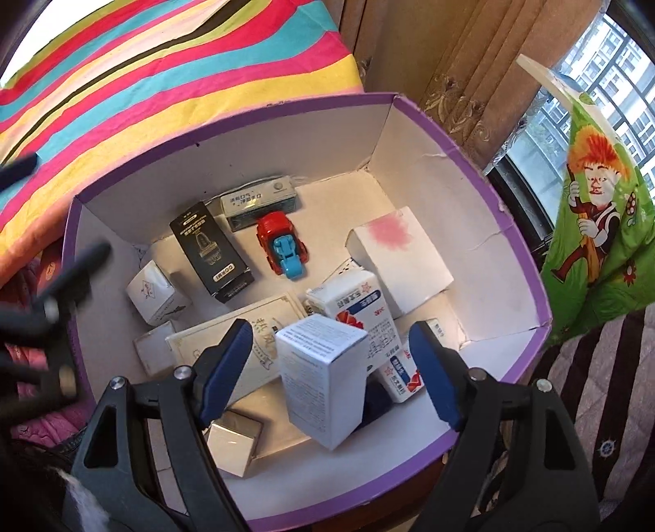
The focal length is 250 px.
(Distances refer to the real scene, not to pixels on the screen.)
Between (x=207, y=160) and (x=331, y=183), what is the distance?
13.7 centimetres

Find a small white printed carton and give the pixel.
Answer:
[324,381]

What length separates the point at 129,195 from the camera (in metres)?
0.148

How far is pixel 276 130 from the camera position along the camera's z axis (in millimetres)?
174

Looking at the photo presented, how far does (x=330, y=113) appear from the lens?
18.0 centimetres

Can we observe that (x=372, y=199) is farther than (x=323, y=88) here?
Yes

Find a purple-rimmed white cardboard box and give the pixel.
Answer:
(528, 262)

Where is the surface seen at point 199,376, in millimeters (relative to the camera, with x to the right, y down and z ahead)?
(-45, 40, 72)

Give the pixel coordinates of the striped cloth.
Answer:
(156, 74)

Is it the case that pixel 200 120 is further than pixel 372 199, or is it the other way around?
pixel 372 199

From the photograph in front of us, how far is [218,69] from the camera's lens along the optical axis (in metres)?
0.178

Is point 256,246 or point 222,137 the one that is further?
point 256,246

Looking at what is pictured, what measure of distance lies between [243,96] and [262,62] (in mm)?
55

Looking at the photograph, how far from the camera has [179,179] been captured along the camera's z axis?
16.8cm

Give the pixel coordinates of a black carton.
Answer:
(211,252)

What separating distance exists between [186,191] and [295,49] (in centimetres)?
17.4

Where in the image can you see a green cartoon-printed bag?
(594, 229)

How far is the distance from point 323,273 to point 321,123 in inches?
5.35

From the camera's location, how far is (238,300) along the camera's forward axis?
8.51 inches

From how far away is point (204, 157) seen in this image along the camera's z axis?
0.163 m

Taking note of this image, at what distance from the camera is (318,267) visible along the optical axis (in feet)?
0.781

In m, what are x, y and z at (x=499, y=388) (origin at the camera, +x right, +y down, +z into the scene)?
(0.057, 0.043, 0.062)
